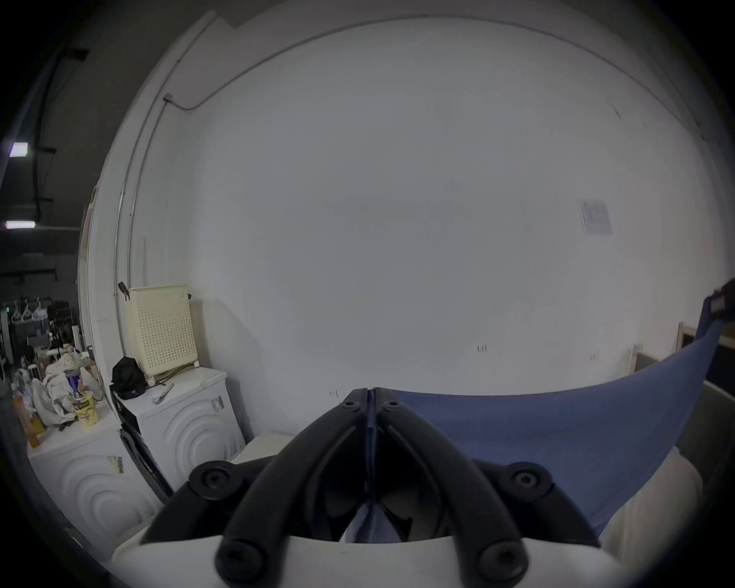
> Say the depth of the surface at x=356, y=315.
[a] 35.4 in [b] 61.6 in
[a]
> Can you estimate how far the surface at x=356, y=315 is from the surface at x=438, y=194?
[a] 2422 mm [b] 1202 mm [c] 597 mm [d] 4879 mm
[c]
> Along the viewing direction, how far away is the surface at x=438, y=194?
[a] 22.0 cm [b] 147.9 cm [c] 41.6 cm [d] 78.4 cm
[d]
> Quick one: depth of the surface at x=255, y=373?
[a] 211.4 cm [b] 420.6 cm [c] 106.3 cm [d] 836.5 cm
[c]
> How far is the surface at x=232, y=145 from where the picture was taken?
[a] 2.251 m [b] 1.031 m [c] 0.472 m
[b]
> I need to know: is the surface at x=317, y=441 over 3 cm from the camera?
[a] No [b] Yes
[b]
